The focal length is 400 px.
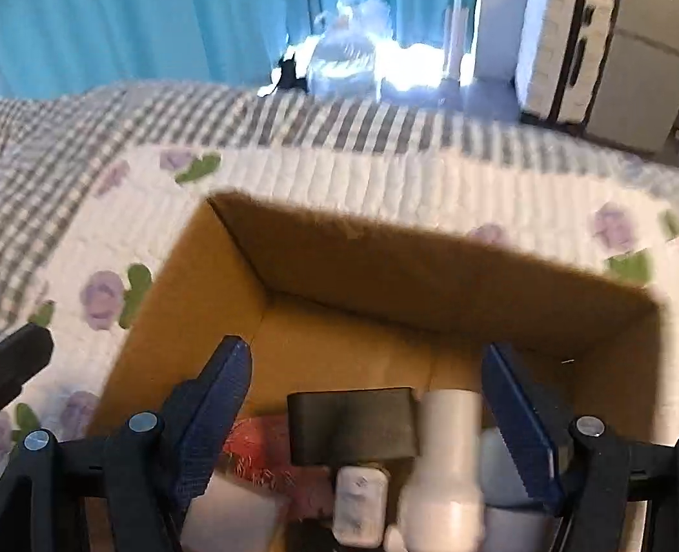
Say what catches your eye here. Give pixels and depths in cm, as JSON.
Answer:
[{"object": "small white case", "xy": [363, 505], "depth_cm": 16.7}, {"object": "open cardboard box", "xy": [431, 268], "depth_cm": 17.6}, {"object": "white block", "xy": [232, 532], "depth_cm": 17.6}, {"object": "white bottle", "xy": [448, 478], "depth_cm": 17.7}, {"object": "black block", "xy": [352, 426], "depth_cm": 18.7}]

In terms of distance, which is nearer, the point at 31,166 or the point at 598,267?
the point at 598,267

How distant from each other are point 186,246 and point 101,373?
15.1 cm

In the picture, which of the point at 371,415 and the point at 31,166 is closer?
the point at 371,415

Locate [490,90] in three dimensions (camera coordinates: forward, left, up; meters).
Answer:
(1.682, -0.726, 0.891)

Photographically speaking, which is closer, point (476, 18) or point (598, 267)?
point (598, 267)

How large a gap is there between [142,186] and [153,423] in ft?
0.998

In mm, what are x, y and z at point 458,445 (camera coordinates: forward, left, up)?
(188, -60, -90)

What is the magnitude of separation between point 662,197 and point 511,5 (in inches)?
65.49

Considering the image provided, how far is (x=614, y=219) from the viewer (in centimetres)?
25.9

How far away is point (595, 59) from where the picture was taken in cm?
108.8

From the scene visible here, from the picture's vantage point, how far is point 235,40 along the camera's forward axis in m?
1.383

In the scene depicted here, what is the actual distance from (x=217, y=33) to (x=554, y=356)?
154.9 cm

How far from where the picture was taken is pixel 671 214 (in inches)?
10.21

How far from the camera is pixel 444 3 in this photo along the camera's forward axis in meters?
1.537

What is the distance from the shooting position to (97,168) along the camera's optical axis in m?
0.331

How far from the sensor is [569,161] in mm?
301

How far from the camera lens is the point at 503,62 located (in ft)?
5.327
